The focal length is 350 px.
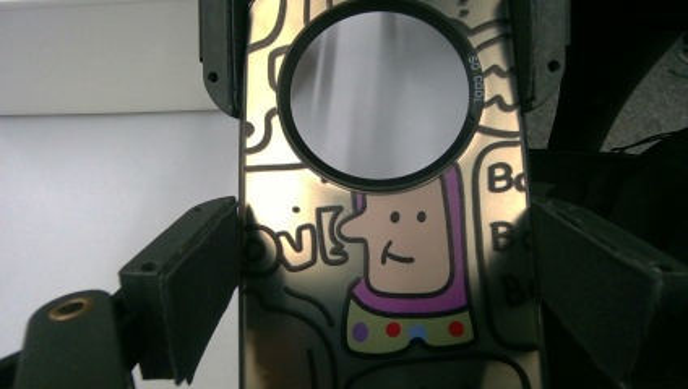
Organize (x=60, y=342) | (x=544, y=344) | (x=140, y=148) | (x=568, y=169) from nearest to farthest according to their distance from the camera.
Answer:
(x=60, y=342), (x=544, y=344), (x=140, y=148), (x=568, y=169)

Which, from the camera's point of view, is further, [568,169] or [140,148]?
[568,169]

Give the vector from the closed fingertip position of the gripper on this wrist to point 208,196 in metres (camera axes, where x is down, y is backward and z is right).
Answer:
(-0.006, -0.109, -0.095)

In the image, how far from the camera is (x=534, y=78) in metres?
0.093

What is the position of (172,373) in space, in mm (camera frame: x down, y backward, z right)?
(32, -62, -30)

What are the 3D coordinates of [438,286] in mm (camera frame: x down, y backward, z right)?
(24, -94, 25)

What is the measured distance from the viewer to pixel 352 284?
0.095 meters

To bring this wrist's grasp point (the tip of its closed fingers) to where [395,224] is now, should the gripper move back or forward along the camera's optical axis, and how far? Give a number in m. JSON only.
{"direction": "back", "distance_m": 0.018}

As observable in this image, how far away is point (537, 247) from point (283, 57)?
0.084m

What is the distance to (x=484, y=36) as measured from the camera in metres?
0.099

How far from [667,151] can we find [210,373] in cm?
31.8

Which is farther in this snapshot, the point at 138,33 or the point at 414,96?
the point at 138,33

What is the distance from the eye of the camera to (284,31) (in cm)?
10.2

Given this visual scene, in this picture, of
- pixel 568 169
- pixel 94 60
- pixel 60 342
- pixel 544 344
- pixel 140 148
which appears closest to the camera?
pixel 60 342

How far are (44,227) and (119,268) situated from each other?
0.069m

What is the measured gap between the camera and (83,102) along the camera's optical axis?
254 millimetres

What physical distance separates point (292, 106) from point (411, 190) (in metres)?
0.041

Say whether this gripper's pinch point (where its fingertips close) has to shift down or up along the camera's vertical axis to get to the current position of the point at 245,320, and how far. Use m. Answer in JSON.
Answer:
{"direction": "down", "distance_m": 0.027}

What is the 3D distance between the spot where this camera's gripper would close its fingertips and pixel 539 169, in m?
0.293

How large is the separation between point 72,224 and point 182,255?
0.217 metres

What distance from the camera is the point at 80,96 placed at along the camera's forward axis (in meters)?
0.247

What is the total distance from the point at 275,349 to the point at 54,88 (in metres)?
0.260

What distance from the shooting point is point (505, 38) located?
99 mm

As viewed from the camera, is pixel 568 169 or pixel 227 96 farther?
pixel 568 169

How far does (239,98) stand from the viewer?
0.104 meters

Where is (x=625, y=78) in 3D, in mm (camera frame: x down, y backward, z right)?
(-112, -335, 270)

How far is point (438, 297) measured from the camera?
94mm
